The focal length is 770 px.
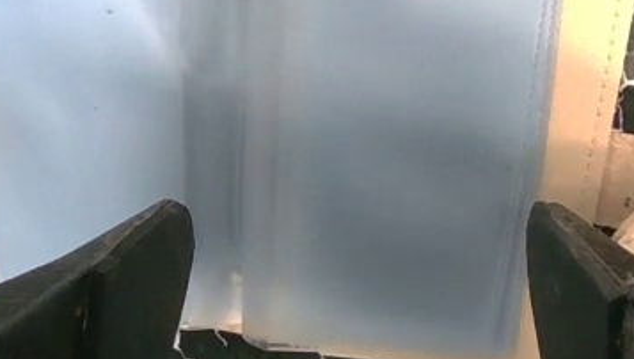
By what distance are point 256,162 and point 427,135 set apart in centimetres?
3.8

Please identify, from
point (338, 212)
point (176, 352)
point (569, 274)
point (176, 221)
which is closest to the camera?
point (569, 274)

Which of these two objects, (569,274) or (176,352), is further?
(176,352)

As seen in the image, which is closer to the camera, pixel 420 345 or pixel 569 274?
pixel 569 274

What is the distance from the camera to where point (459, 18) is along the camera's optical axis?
0.490ft

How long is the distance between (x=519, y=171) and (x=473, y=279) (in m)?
0.028

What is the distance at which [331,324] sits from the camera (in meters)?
0.184

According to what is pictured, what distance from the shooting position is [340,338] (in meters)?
0.186

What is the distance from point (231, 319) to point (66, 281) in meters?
0.091

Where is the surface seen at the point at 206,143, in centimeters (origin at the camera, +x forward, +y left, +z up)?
(17.2, 2.4, 0.8)

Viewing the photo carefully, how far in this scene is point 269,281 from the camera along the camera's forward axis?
0.600ft

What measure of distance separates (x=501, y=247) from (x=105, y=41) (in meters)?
0.096

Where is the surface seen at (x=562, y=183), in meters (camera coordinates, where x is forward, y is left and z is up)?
(0.160, -0.052, -0.001)

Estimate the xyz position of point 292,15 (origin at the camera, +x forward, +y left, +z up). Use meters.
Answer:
(0.156, 0.005, 0.033)

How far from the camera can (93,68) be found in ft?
0.555

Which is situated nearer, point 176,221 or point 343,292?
point 176,221

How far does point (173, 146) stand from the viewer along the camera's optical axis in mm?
174

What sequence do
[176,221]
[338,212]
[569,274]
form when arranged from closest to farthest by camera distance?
1. [569,274]
2. [176,221]
3. [338,212]

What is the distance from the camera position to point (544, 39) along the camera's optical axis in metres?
0.149

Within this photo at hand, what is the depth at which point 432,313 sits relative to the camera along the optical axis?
0.177m

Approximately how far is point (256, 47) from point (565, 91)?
6.5 cm

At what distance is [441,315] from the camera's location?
0.177m
